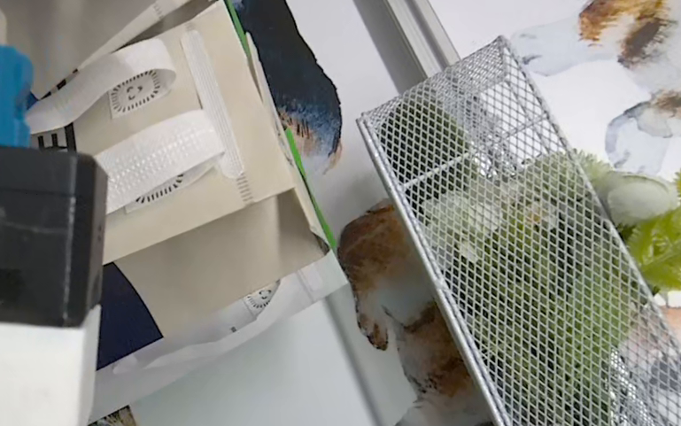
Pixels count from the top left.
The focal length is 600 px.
Question: Need depth of point [630, 130] from the camera. Reply in plain English.
Answer: The estimated depth of point [630, 130] from the camera is 57.6 centimeters.

Question: Need depth of point [316, 89] from the camera. Reply in plain English.
Answer: The estimated depth of point [316, 89] from the camera is 61.1 centimeters.

Question: Need depth of point [407, 336] from the camera. Reply in plain English.
Answer: The estimated depth of point [407, 336] from the camera is 53.9 centimeters.

Question: Need depth of point [40, 289] from the camera. Reply in plain English.
Answer: The estimated depth of point [40, 289] from the camera is 8.0 centimeters.

Question: Need depth of point [474, 353] from the camera. Reply in plain English.
Answer: The estimated depth of point [474, 353] from the camera is 41.6 centimeters.

Question: Need depth of point [252, 282] from the camera. Reply in plain English.
Answer: The estimated depth of point [252, 282] from the camera is 29.2 centimeters.

Question: If I'm looking through this camera, how far away is point [443, 214]? Reply in plain English.
Answer: The scene depth at point [443, 214] is 43.9 centimeters.

Question: Give an estimate of the distance between point [316, 89] and point [407, 336]. Reply in plain English.
Answer: The actual distance between point [316, 89] and point [407, 336] is close to 23.8 centimeters.

